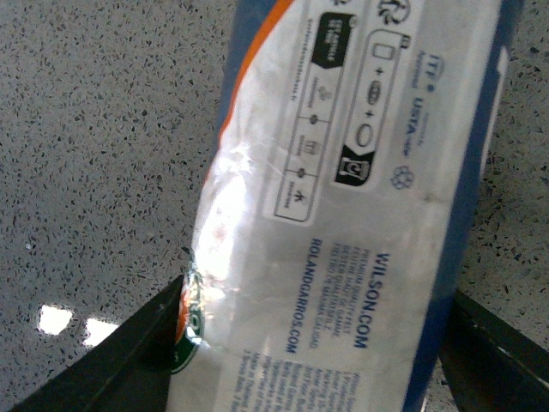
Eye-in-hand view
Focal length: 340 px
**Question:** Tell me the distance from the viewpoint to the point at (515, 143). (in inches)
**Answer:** Around 4.7 in

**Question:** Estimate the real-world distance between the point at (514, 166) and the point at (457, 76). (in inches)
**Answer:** Around 3.0 in

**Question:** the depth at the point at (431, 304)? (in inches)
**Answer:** Around 2.8 in

